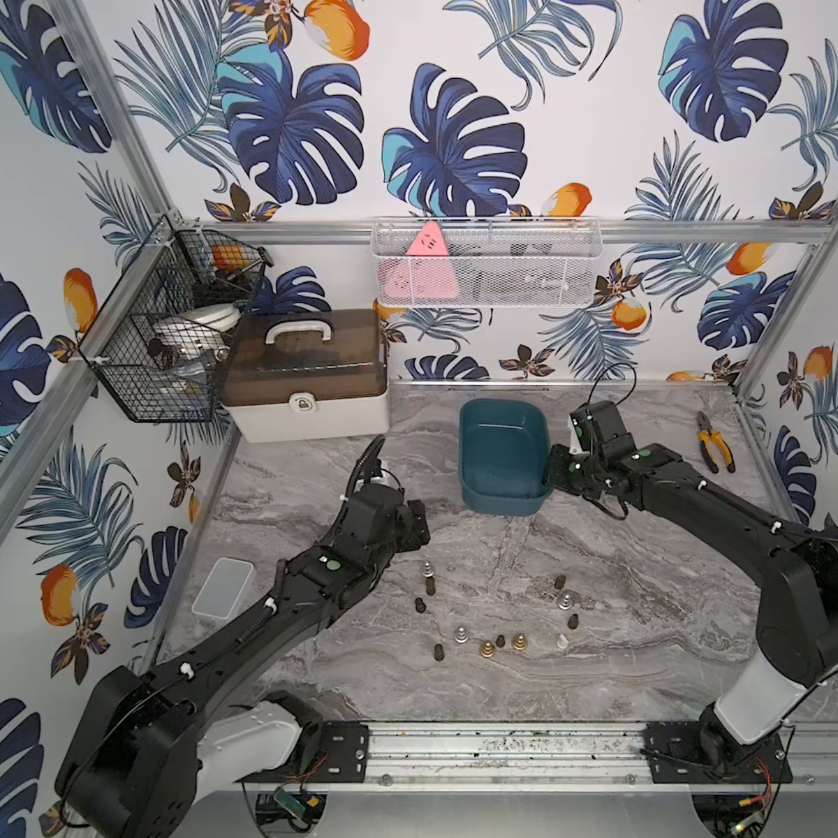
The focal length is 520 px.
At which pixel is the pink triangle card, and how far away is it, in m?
(432, 281), 0.900 m
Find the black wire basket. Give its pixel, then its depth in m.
(163, 333), 0.816 m
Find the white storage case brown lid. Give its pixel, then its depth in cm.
(308, 375), 103.2 cm
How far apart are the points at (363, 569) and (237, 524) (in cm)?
49.2
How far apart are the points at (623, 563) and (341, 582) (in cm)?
56.6
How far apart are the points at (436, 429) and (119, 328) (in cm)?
60.9
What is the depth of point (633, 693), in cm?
82.0
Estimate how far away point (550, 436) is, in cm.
95.4
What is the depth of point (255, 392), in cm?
101.7
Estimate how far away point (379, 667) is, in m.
0.843
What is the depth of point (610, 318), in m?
1.137
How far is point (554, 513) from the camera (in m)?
1.026
